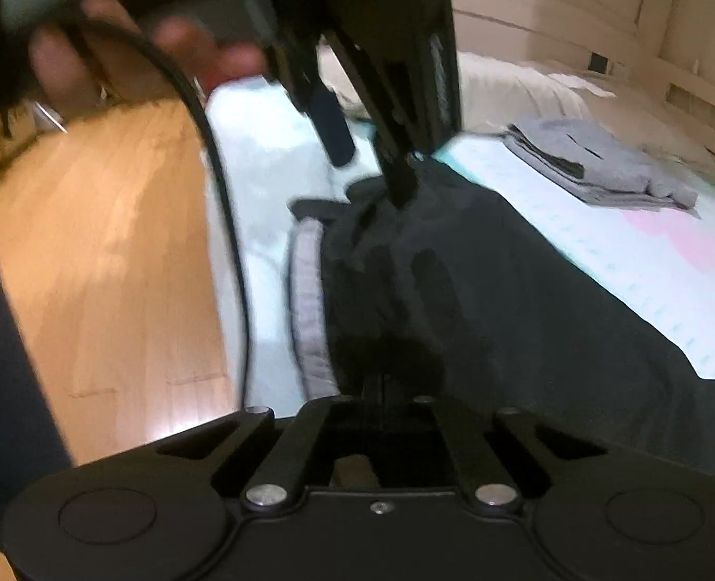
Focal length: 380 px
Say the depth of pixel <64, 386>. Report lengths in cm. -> 79
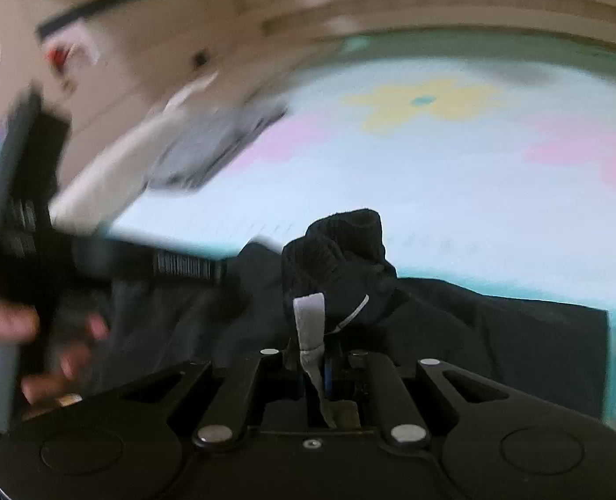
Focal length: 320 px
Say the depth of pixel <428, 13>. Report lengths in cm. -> 91
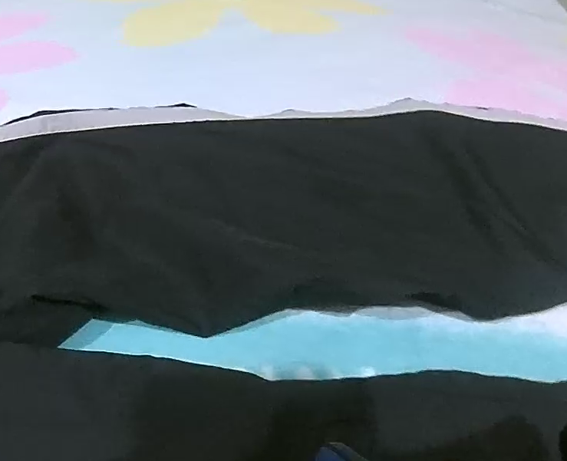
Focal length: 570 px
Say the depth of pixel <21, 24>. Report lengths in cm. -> 52
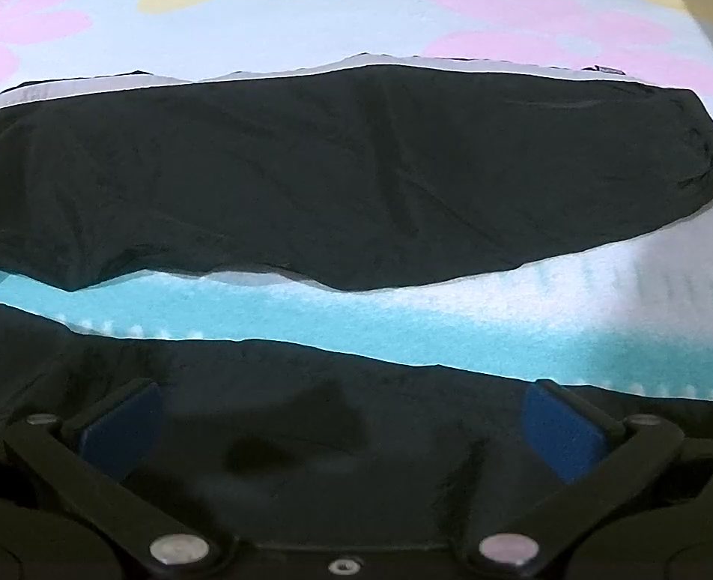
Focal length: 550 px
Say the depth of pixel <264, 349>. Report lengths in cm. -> 30
